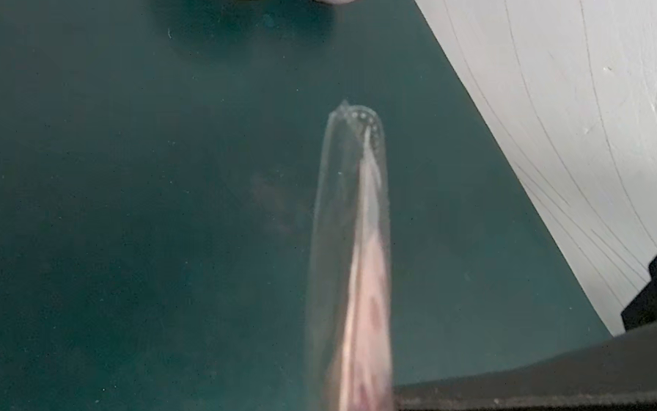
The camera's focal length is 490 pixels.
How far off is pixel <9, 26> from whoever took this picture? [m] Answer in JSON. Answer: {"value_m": 0.368}
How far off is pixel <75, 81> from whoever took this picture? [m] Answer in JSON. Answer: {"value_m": 0.378}
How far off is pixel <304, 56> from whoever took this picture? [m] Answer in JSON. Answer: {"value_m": 0.534}
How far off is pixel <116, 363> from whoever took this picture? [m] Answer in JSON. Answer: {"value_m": 0.311}
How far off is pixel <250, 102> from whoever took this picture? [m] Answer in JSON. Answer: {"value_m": 0.462}
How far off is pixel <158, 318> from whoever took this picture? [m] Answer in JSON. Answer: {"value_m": 0.335}
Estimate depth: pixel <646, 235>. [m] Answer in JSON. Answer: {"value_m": 0.637}
